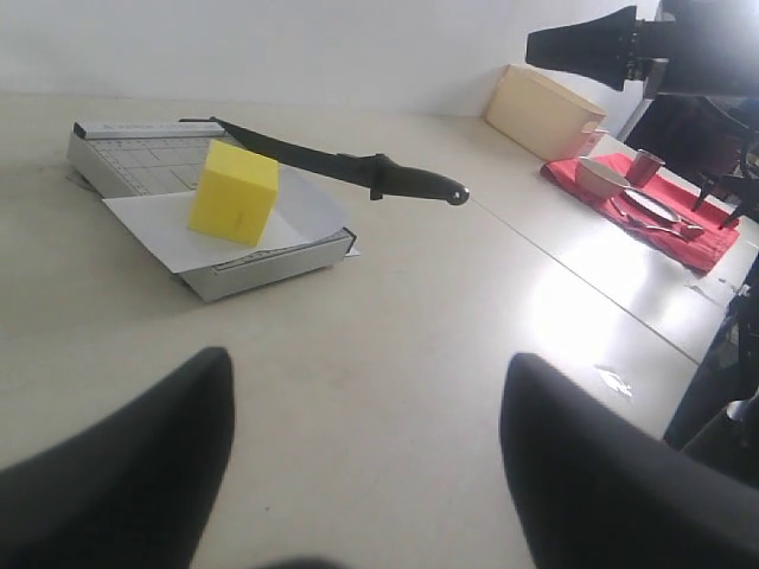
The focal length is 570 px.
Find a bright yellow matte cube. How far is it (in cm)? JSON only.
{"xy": [238, 186], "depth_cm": 46.7}
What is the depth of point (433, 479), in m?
0.424
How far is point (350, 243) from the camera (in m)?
0.596
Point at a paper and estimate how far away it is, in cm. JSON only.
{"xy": [306, 216], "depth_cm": 57.7}
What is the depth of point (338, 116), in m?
0.991
